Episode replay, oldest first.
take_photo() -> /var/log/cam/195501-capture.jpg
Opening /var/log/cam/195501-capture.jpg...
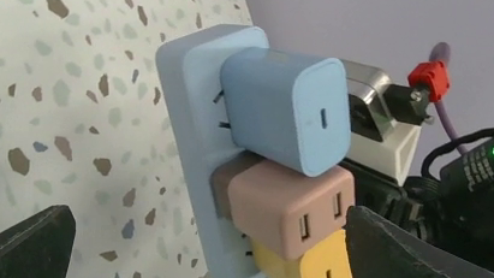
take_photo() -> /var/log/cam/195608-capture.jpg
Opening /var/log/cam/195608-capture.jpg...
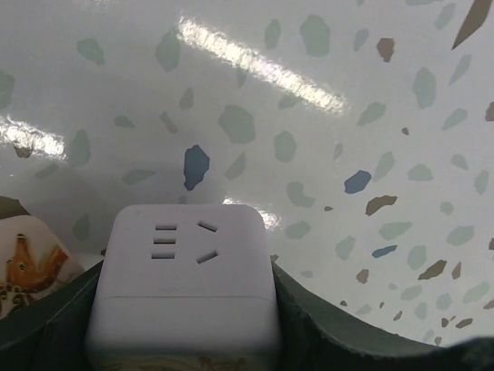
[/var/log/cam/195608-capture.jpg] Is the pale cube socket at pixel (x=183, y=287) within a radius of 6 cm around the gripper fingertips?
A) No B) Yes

B)

